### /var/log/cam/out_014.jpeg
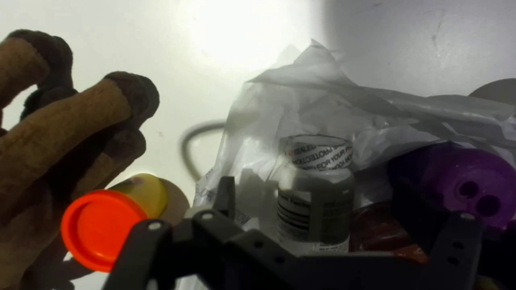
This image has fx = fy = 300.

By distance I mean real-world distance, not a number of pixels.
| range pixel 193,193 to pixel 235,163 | 6.2 centimeters. |
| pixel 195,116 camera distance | 20.8 centimeters. |
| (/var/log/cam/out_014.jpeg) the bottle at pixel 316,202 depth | 16.5 centimeters. |
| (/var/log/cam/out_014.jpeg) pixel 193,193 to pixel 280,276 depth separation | 14.5 centimeters. |
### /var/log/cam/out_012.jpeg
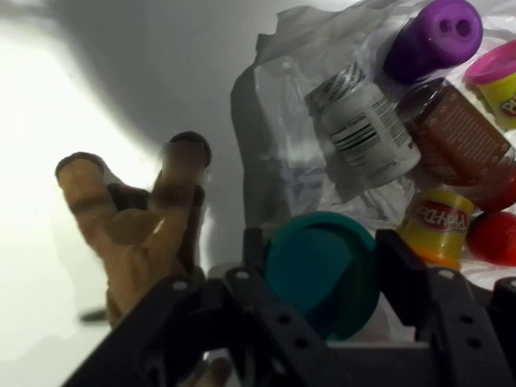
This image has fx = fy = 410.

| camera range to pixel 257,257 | 13.8 centimeters. |
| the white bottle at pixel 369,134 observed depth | 27.8 centimeters. |
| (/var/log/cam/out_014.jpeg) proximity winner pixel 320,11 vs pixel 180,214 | Pixel 320,11. |
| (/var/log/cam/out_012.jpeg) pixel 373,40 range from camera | 30.3 centimeters. |
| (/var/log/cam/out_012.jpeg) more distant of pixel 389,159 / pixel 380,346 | Pixel 389,159. |
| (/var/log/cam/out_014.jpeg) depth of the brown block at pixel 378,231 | 17.9 centimeters. |
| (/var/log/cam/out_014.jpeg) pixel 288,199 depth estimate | 17.4 centimeters. |
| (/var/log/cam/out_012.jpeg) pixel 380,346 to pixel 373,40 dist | 26.0 centimeters. |
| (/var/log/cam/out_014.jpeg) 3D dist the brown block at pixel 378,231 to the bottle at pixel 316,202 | 4.7 centimeters. |
